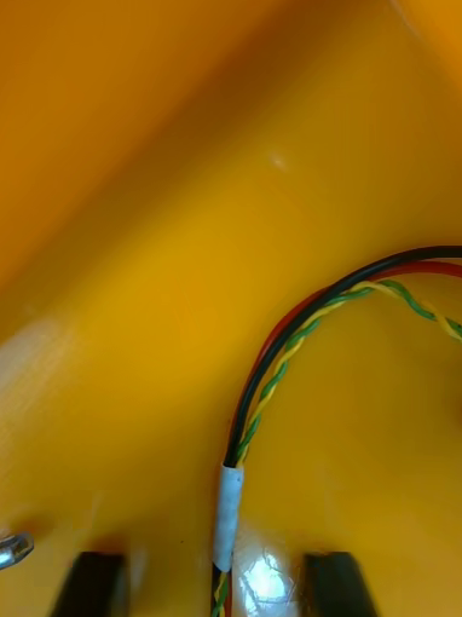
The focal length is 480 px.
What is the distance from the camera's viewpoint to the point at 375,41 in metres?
0.077

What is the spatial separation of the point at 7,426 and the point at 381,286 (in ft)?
0.243

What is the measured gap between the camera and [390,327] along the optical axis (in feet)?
0.285

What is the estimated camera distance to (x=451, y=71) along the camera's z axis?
77 mm

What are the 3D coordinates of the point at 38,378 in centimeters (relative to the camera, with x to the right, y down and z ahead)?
(-3.6, 1.3, 8.8)

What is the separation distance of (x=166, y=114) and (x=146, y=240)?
2.1 cm

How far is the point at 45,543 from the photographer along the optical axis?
9.5cm

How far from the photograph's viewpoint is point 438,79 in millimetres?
78

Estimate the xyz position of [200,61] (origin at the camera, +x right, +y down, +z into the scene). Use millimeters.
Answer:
(-5, -39, 78)

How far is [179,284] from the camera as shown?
0.085 m

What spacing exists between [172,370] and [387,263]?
4.3cm

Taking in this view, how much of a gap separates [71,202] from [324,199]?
43 millimetres

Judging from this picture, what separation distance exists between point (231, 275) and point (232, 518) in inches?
1.87

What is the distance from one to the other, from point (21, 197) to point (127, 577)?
0.078 metres

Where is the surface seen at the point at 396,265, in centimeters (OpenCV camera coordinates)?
(2.8, -0.7, 8.3)

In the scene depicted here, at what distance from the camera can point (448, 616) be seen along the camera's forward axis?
102mm

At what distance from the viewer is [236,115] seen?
0.260 ft

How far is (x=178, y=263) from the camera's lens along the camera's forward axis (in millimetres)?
84
